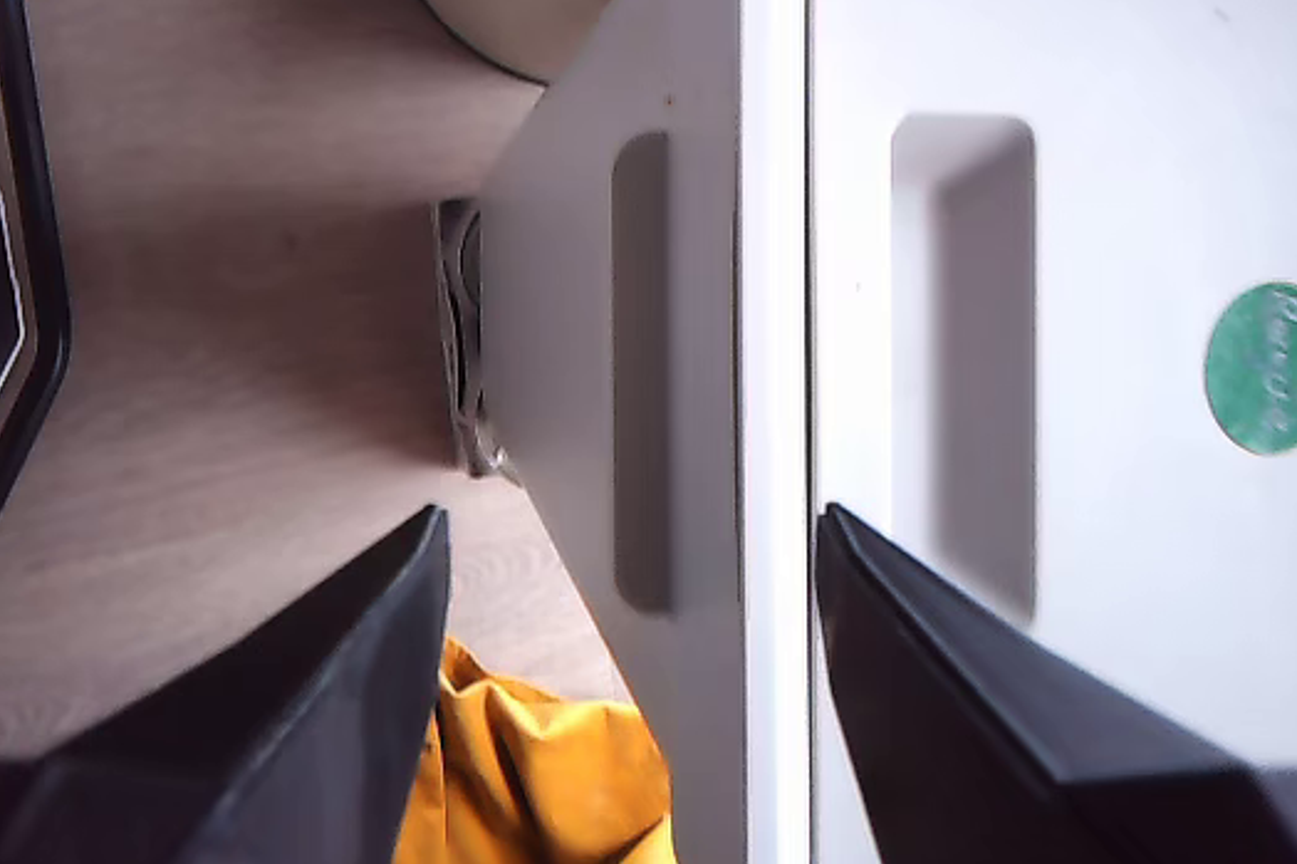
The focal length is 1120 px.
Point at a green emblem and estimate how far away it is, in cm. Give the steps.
Location: (1273, 365)
Edge pixels: (1273, 283), (1273, 454)
Size in pixels = 454 - 283 = 171 px
Real size ≈ 3.6 cm
Depth = focal length · real size / size in pixels = 1120 · 3.6 / 171 = 23.6 cm
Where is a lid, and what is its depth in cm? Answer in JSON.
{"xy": [1095, 152], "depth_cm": 22.5}
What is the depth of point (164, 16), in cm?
77.4
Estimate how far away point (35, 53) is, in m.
0.750
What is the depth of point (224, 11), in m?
0.785
